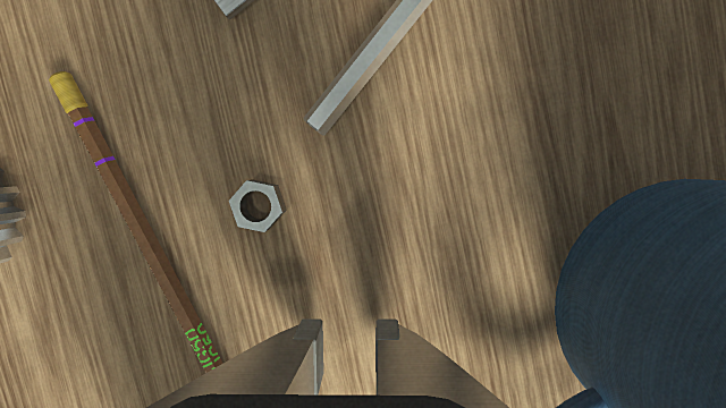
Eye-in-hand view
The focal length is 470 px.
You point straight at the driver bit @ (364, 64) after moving 0 cm right and 9 cm up.
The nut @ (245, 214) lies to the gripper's left.
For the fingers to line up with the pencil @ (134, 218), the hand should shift 7 cm left.
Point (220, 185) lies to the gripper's left.
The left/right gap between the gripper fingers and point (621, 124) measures 9 cm right.
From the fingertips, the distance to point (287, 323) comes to 3 cm.
